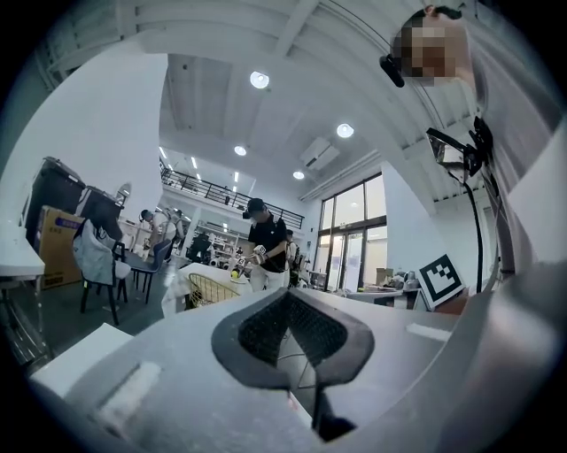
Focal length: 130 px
nearest to cam (the spot at <182, 287>|the spot at <293, 196>) = spot at <182, 287>
the spot at <294, 118> depth value (centimeters) = 407
dist the spot at <182, 287> to the spot at <384, 233> (centimeters) = 470
